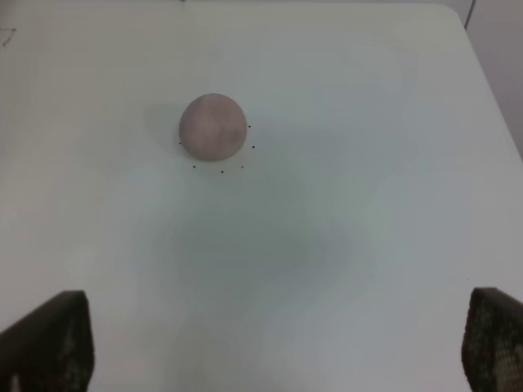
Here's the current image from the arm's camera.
I'd like to know the width of the peach. A rough figure will do. Use a full sentence.

In reality, the peach is 65mm wide.

